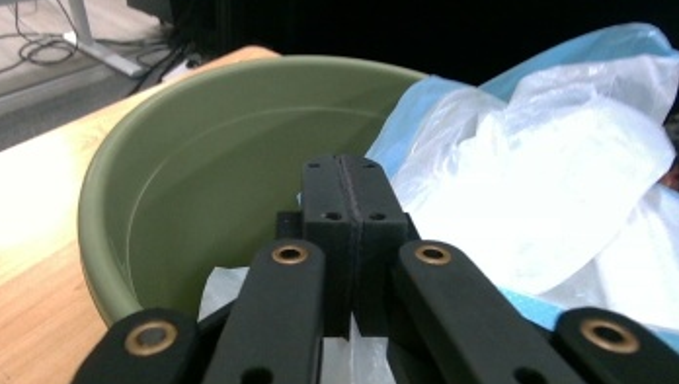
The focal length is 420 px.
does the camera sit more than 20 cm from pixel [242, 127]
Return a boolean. true
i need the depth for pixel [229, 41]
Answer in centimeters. Close to 163.0 cm.
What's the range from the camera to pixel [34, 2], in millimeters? About 2120 mm from the camera.
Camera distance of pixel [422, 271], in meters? Pixel [422, 271] sits about 0.072 m away.
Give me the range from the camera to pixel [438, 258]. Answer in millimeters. About 78 mm from the camera.
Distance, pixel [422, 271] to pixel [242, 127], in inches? That's roughly 7.8 in.
